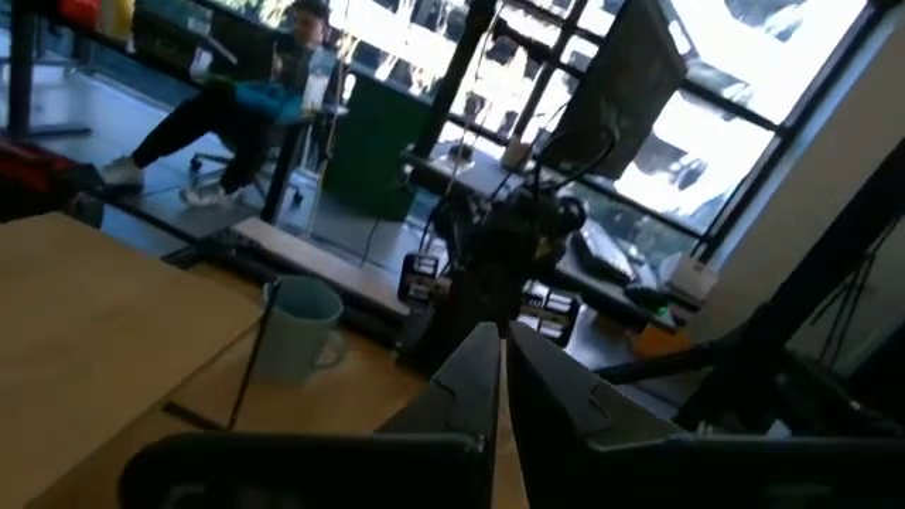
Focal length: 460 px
The forward offset of the mug at [293, 352] from the gripper's fingertips along the tool axis is 13.2 in.
Relative to where the gripper currently aims, the mug at [293, 352] lies 7.4 in left and 8.2 in down.
